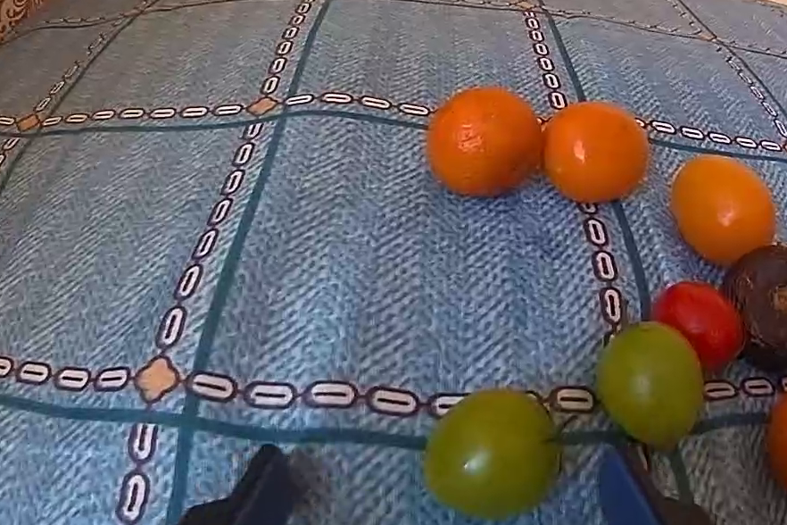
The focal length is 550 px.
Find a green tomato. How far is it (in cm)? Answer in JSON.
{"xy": [492, 457], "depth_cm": 10.5}
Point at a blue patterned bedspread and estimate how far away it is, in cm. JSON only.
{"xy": [170, 239], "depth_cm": 16.1}
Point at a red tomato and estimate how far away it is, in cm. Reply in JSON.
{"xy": [691, 308], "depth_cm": 13.9}
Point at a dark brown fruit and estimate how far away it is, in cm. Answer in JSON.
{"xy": [785, 295], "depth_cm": 14.1}
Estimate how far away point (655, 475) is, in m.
0.128
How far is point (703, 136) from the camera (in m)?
0.224
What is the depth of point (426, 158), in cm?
19.7
